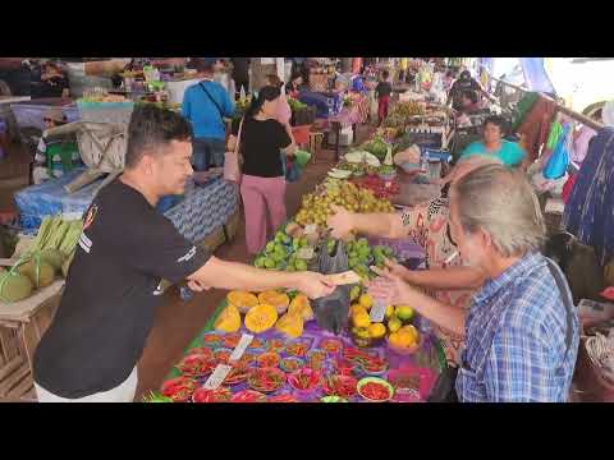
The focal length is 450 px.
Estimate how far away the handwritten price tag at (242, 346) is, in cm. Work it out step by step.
Edges: (249, 333), (232, 362)
True size ≈ 16.9 cm
Apparent size = √((249 − 232)² + (362 − 333)²) = 34 px
Distance = focal length × true size / apparent size = 450 × 16.9 / 34 = 223.7 cm
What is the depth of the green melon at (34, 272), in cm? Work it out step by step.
Edges: (26, 259), (49, 284)
True size ≈ 23.4 cm
Apparent size = √((49 − 26)² + (284 − 259)²) = 34 px
Distance = focal length × true size / apparent size = 450 × 23.4 / 34 = 309.7 cm
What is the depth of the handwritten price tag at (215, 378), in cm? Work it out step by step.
Edges: (226, 364), (208, 389)
True size ≈ 14.0 cm
Apparent size = √((226 − 208)² + (389 − 364)²) = 31 px
Distance = focal length × true size / apparent size = 450 × 14.0 / 31 = 203.2 cm
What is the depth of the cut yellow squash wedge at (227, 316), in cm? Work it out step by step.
Edges: (228, 305), (228, 332)
True size ≈ 14.5 cm
Apparent size = 332 − 305 = 27 px
Distance = focal length × true size / apparent size = 450 × 14.5 / 27 = 241.7 cm
